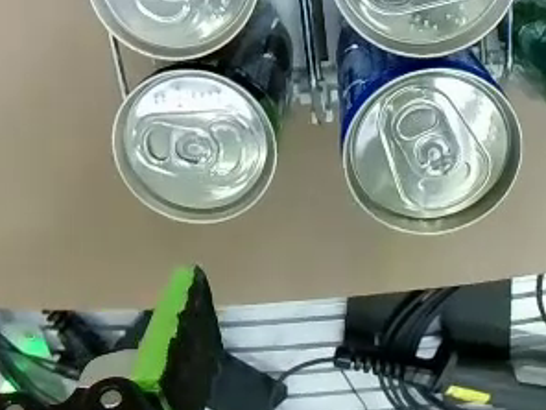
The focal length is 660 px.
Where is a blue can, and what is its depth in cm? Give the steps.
Pixel: (428, 124)
Edge pixels: (342, 130), (519, 130)
Size in pixels = 519 - 342 = 177 px
True size ≈ 5.1 cm
Depth = focal length · true size / size in pixels = 660 · 5.1 / 177 = 19.0 cm
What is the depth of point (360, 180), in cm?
18.9
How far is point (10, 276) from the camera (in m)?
0.361
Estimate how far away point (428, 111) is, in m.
0.183
